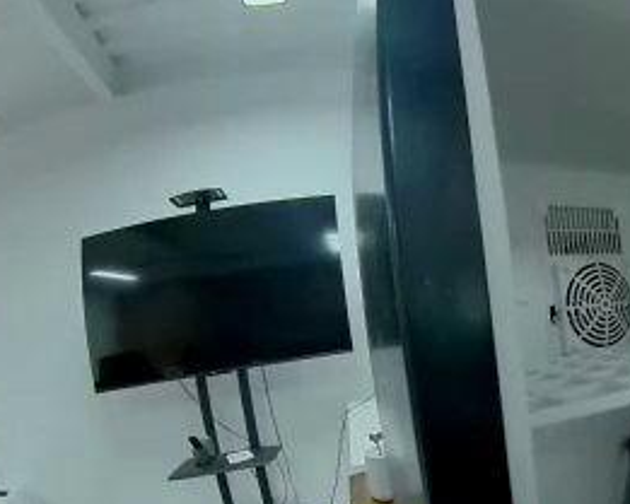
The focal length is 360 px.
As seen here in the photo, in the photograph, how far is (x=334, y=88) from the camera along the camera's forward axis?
7.938 ft

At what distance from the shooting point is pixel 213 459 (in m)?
1.582

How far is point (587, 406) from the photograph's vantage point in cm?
10.2

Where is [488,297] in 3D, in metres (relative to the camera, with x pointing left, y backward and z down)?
(-0.040, -0.080, 0.010)

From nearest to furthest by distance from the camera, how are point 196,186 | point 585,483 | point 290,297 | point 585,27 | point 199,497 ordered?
point 585,27 < point 585,483 < point 290,297 < point 199,497 < point 196,186

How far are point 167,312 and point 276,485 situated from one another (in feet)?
3.439

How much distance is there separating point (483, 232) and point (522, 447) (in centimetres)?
5.7

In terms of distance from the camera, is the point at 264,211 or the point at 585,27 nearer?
the point at 585,27

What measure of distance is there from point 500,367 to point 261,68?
2.740 metres

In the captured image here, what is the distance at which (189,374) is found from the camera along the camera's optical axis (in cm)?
166.3

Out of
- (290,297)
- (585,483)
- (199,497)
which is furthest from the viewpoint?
(199,497)

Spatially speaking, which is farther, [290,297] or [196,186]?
[196,186]

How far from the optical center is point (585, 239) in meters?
0.279

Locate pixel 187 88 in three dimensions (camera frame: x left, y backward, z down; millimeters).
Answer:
(857, -2535, -1046)

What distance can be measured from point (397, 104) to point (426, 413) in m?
0.081

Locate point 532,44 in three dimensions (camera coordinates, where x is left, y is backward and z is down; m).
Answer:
(-0.103, -0.171, -0.121)

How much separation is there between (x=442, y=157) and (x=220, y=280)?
171.0cm

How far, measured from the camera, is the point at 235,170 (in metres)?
2.335

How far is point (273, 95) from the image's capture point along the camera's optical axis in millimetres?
2446

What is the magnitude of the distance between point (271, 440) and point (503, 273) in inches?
81.11

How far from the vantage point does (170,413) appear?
203.2cm

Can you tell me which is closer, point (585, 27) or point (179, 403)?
point (585, 27)

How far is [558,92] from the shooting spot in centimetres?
20.5
